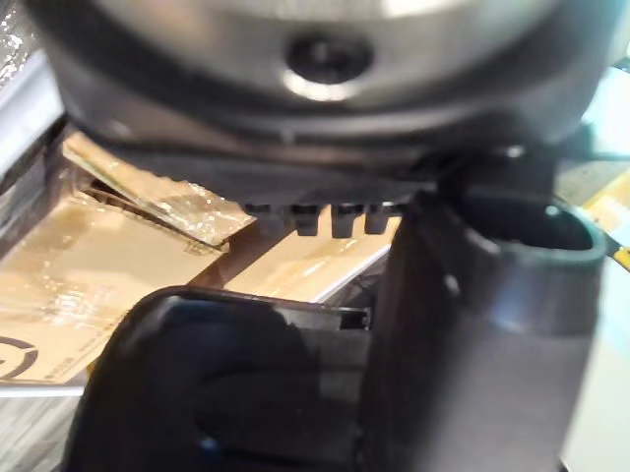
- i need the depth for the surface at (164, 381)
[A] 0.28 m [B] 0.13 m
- [B] 0.13 m
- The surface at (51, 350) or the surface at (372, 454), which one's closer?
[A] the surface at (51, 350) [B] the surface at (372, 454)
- [B] the surface at (372, 454)
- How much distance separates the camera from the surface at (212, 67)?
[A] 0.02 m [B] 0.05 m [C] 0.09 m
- [B] 0.05 m
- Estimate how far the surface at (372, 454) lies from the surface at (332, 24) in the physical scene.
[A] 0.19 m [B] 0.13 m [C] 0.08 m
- [C] 0.08 m
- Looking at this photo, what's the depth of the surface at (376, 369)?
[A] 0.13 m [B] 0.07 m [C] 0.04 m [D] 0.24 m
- [B] 0.07 m
